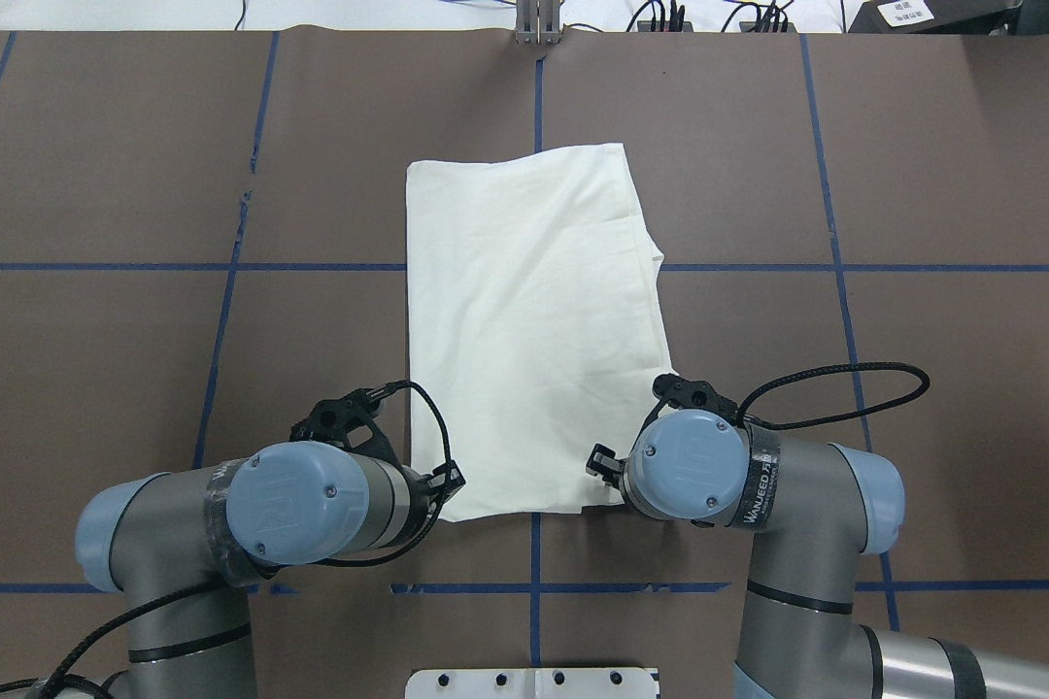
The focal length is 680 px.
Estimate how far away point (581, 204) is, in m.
0.924
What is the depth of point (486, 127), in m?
0.981
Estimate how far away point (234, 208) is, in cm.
92.9
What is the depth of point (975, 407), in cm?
84.2
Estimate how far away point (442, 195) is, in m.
0.919
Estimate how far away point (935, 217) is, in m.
0.933
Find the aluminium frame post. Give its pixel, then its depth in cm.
(537, 22), 99.3 cm
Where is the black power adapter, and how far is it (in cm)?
(868, 16), 112.8 cm
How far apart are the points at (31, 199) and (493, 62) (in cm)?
67.1
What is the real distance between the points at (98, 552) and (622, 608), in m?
0.507
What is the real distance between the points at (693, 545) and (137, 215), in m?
0.847
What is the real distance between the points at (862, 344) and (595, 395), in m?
0.347
